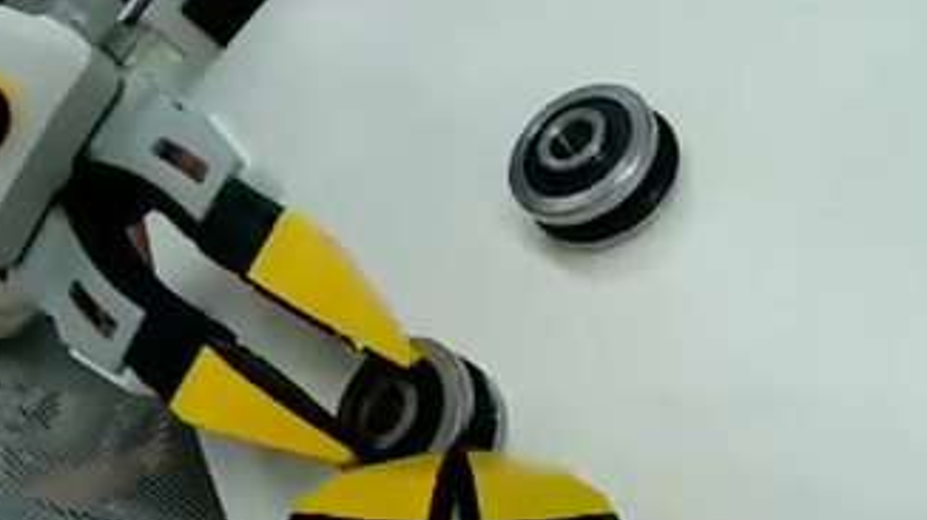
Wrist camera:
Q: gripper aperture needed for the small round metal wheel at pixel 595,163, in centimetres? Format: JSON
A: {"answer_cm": 4.0}
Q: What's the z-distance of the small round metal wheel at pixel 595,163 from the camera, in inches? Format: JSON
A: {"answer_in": 5.6}
